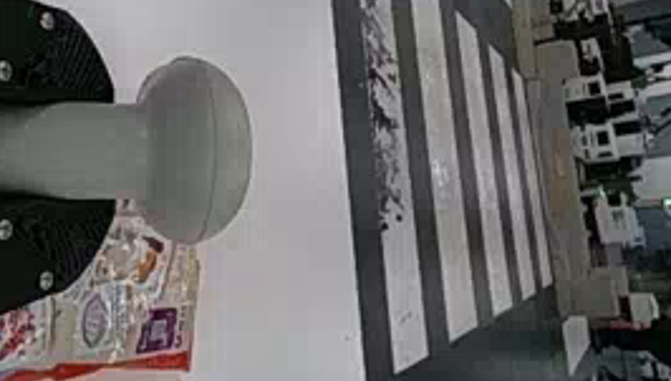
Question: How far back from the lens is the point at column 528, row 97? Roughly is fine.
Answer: 21 feet.

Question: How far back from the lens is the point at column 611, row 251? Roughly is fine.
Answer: 30 feet.

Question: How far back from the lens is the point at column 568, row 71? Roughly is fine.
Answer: 21 feet.

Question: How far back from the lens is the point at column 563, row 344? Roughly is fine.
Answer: 20 feet.

